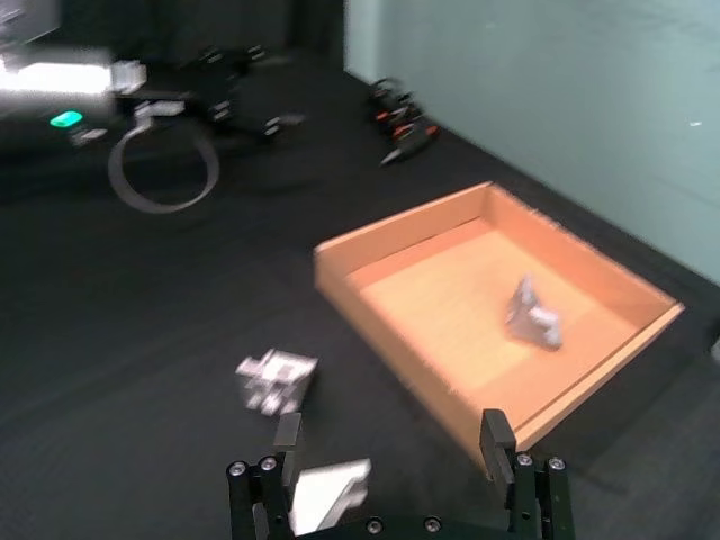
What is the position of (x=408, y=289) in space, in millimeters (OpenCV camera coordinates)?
(42, 16, 375)

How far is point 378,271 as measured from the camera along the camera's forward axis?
389 mm

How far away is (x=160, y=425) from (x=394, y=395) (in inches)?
5.89

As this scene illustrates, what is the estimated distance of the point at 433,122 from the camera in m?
0.635

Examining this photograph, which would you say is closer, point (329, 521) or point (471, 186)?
point (329, 521)

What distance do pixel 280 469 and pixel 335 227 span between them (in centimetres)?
31.8

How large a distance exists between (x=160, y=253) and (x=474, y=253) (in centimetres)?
28.4

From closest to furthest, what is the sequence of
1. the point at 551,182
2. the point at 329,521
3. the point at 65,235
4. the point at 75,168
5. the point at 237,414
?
the point at 329,521 → the point at 237,414 → the point at 65,235 → the point at 75,168 → the point at 551,182

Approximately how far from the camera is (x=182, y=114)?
367mm

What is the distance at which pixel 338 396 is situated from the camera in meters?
0.296

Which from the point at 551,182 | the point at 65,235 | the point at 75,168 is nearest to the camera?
the point at 65,235

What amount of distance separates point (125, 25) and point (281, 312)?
708 millimetres

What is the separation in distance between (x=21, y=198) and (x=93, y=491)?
320mm

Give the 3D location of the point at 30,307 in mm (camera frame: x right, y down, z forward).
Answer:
(-246, 28, 329)

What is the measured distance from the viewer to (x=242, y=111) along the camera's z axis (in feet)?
1.999

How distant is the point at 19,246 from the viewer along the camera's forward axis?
1.231 ft

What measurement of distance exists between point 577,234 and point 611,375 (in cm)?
19.7

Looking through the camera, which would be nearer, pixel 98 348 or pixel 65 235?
pixel 98 348

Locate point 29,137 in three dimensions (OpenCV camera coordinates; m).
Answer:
(-0.380, -0.154, 0.506)

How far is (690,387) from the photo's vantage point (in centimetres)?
32.7

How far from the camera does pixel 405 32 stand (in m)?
1.020

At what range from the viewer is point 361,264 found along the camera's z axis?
0.388 m

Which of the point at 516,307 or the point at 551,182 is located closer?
the point at 516,307
